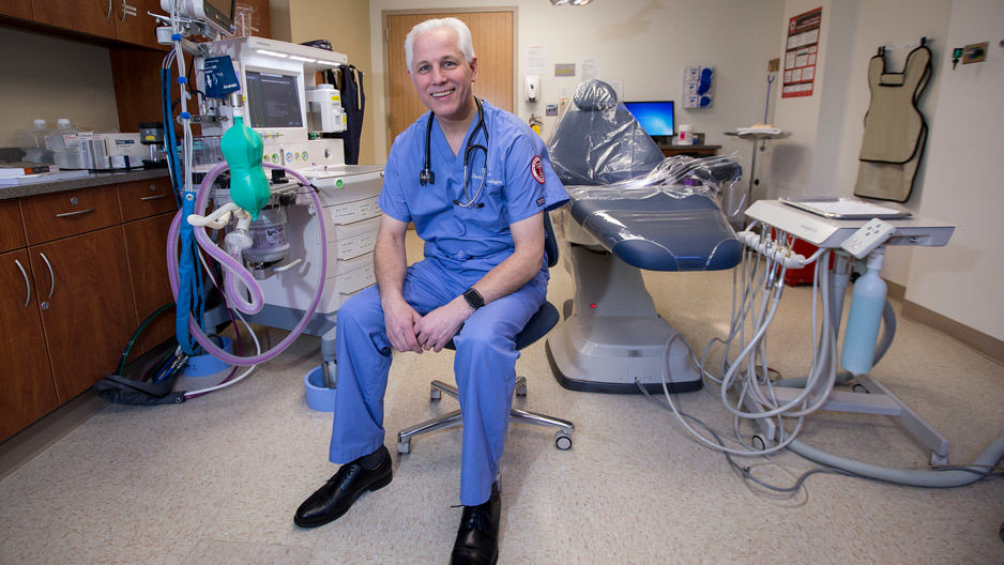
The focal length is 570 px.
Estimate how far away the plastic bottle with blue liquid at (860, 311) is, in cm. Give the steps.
Opposite edges: (878, 248), (854, 375)
True span ≈ 31.8 cm
Span in the image = sqrt((878 - 854)^2 + (375 - 248)^2) = 129 px
Distance from the camera = focal length * true span / span in the image = 570 * 31.8 / 129 = 140.5 cm
